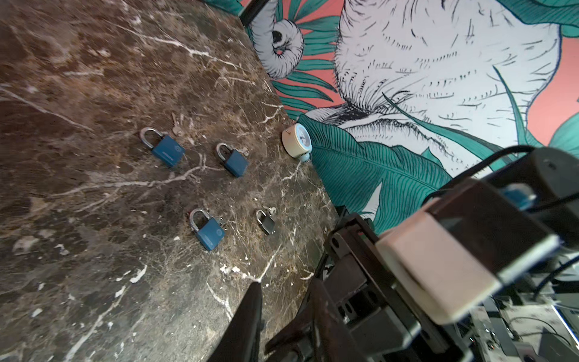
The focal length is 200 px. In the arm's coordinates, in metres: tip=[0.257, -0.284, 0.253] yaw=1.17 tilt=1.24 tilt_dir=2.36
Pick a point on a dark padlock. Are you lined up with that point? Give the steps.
Dark padlock: at (266, 223)
Going straight down, the gripper lands at: (125, 314)
Gap right in the picture ≈ 0.196 m
Gap up in the picture ≈ 0.156 m
Picture right, in the arm's axes = (cos(yaw), sin(yaw)) = (cos(1.17), sin(1.17)) = (0.390, 0.921)
Picture up, in the arm's axes = (-sin(yaw), cos(yaw)) = (-0.921, 0.390)
Move = gap right × picture right + gap up × picture up = 0.196 × (0.390, 0.921) + 0.156 × (-0.921, 0.390) = (-0.067, 0.241) m
Target = tip + move = (0.257, -0.284) + (-0.067, 0.241) = (0.190, -0.043) m
Length of the move = √((-0.067)² + 0.241²) = 0.250 m
Lined up (within 0.02 m)? 0.250 ≥ 0.02, so no
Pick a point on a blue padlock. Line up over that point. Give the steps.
Blue padlock: at (212, 233)
Going straight down, the gripper lands at: (125, 314)
Gap right in the picture ≈ 0.076 m
Gap up in the picture ≈ 0.103 m
Picture right, in the arm's axes = (cos(yaw), sin(yaw)) = (cos(1.17), sin(1.17)) = (0.390, 0.921)
Picture up, in the arm's axes = (-sin(yaw), cos(yaw)) = (-0.921, 0.390)
Move = gap right × picture right + gap up × picture up = 0.076 × (0.390, 0.921) + 0.103 × (-0.921, 0.390) = (-0.065, 0.110) m
Target = tip + move = (0.257, -0.284) + (-0.065, 0.110) = (0.192, -0.174) m
Length of the move = √((-0.065)² + 0.110²) = 0.128 m
Lined up to begin with (within 0.02 m)? 0.128 ≥ 0.02, so no
